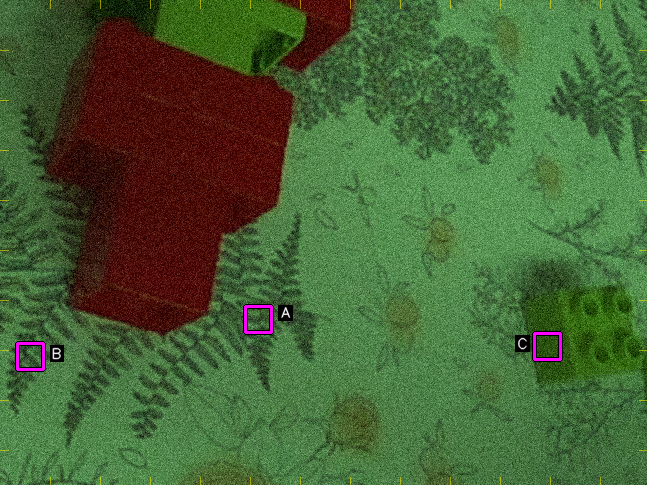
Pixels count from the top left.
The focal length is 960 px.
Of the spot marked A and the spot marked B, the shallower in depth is the spot marked B.
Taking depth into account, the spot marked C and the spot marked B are 188 mm apart.
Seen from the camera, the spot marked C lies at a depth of 359 mm.
